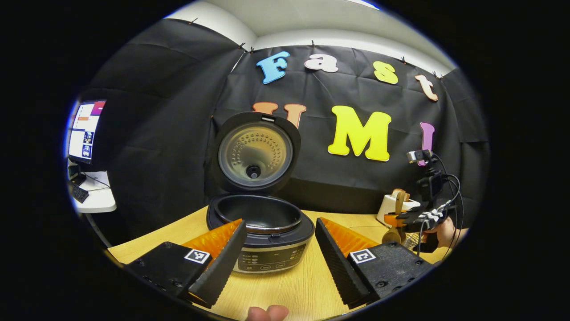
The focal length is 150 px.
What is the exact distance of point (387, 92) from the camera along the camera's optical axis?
0.579 m

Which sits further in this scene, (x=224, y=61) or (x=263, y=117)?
(x=224, y=61)

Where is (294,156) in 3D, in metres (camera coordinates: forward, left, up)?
(0.391, -0.028, 0.018)

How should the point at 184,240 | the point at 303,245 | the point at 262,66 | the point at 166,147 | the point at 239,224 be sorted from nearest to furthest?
the point at 239,224, the point at 303,245, the point at 184,240, the point at 166,147, the point at 262,66

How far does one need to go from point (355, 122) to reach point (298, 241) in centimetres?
68.3

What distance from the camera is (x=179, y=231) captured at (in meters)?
0.286

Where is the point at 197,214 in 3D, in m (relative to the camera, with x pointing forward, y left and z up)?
(0.435, 0.335, -0.229)

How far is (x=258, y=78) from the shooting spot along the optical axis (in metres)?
0.848

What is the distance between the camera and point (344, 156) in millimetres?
667

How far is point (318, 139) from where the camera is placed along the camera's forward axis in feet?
2.320

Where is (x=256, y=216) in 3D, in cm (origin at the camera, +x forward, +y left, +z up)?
(37.3, 8.0, -17.5)

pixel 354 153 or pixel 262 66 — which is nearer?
pixel 354 153

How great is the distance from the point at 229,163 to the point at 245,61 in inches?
43.81

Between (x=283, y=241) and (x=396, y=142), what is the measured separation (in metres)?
0.772

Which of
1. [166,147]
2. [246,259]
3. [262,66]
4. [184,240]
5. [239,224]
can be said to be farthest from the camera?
[262,66]

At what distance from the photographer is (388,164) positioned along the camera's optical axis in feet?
1.979

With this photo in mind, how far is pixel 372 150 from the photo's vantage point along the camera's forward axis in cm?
62.5

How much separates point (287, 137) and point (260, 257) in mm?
307

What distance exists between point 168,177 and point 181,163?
0.126 meters

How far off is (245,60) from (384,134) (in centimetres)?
122.0

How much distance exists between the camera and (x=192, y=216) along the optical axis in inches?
15.99

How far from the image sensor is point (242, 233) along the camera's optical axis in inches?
4.80
